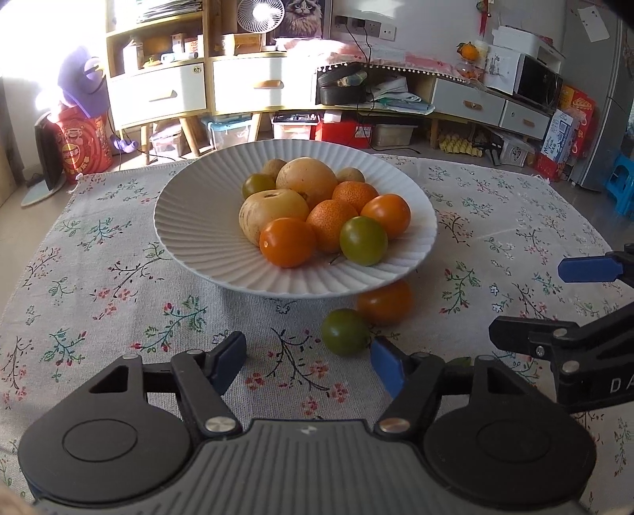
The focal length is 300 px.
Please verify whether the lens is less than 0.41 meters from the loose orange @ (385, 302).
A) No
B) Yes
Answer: B
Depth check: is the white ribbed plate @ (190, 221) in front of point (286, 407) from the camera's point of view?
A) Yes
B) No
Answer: B
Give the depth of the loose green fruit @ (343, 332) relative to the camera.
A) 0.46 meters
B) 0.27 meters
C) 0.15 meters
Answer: C
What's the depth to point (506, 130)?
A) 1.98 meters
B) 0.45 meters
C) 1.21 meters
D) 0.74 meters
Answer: C
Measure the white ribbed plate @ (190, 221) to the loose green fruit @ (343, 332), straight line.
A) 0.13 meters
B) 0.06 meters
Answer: A
